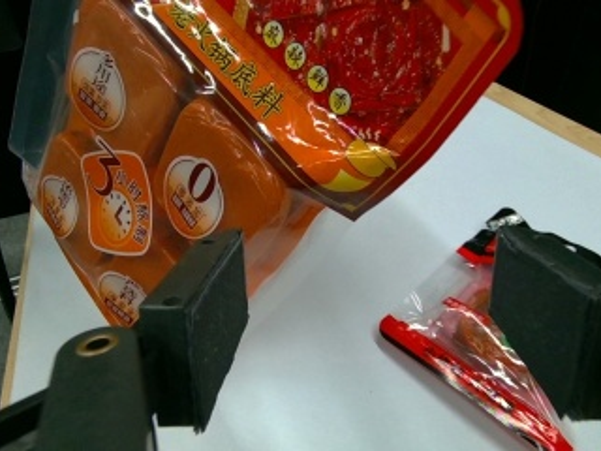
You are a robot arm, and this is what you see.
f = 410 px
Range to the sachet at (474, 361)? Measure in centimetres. Approx. 21.5 cm
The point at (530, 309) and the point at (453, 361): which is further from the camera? The point at (453, 361)
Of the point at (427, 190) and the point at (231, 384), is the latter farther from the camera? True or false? False
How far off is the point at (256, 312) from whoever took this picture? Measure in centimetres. Approx. 27.5 cm
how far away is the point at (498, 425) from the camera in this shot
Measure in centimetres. Approx. 20.3 cm
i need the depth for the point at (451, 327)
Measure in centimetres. Approx. 23.3 cm
